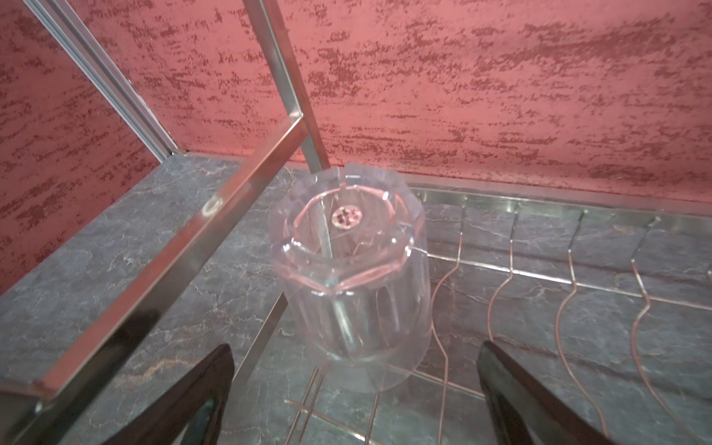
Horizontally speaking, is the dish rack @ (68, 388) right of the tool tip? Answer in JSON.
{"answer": false}

